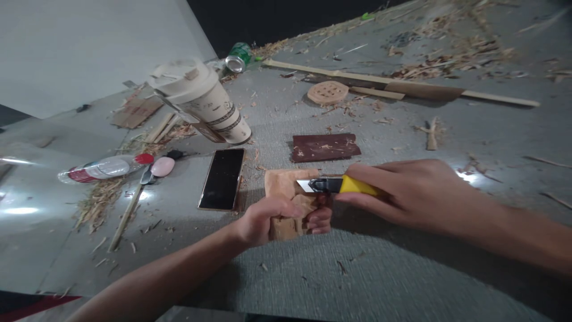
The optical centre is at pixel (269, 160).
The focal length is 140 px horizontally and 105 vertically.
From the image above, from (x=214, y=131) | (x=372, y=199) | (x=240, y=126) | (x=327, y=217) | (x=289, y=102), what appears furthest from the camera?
(x=289, y=102)

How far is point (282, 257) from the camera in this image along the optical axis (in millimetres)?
202

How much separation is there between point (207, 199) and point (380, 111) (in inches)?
15.95

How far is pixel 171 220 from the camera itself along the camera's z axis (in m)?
0.278

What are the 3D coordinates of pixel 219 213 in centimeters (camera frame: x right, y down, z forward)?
(-9.2, 12.9, 25.8)

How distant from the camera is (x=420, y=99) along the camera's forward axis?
0.867ft

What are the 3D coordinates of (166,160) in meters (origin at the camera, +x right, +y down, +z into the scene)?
(-0.245, -0.001, 0.334)

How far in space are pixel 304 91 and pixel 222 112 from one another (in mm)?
251

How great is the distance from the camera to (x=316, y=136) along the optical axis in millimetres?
270

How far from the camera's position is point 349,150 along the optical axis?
0.784 ft

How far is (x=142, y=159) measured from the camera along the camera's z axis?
332 millimetres

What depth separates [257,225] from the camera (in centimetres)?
15.0

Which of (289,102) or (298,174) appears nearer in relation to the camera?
(298,174)

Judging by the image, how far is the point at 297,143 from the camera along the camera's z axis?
27.7 cm

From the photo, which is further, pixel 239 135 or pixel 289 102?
pixel 289 102

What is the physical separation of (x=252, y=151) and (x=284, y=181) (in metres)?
0.170

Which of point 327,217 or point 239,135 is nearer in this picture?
point 327,217

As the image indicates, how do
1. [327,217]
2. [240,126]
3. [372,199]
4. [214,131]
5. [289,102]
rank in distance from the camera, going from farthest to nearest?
[289,102] → [240,126] → [214,131] → [327,217] → [372,199]

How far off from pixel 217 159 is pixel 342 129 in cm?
27.0

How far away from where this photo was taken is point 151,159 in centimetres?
34.7

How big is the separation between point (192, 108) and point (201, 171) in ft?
0.601

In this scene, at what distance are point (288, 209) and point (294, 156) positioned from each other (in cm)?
15.1

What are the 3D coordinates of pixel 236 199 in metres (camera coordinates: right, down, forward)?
(-0.062, 0.096, 0.260)
